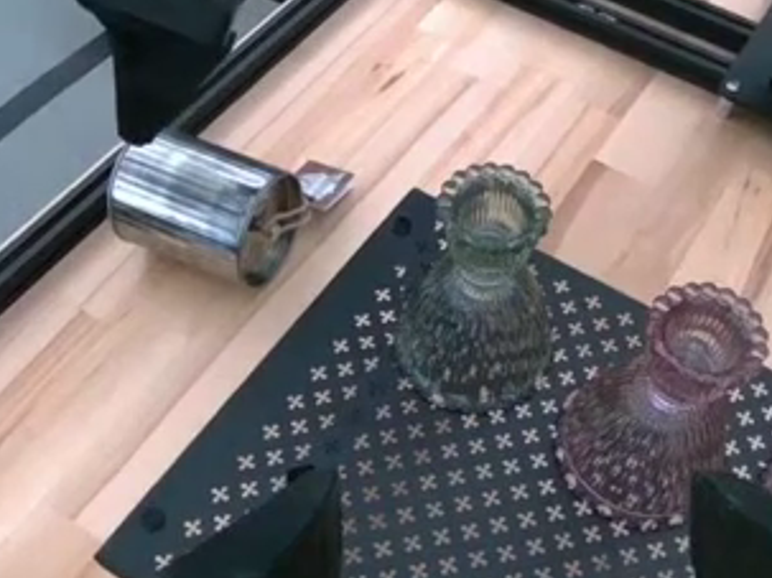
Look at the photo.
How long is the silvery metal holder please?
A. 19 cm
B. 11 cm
B
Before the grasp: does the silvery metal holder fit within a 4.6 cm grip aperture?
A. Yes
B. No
B
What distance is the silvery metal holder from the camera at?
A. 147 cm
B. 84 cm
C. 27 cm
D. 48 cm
D
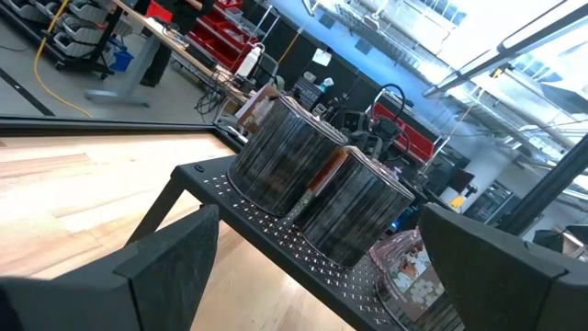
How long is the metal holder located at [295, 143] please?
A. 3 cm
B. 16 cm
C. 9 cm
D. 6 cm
C
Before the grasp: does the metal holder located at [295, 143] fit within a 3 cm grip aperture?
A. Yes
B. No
B
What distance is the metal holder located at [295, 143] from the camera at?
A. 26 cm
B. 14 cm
A
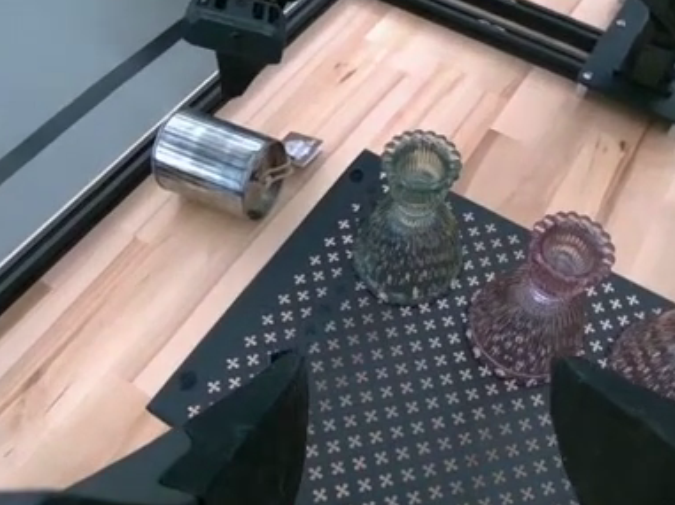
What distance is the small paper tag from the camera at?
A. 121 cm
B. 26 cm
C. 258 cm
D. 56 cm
D
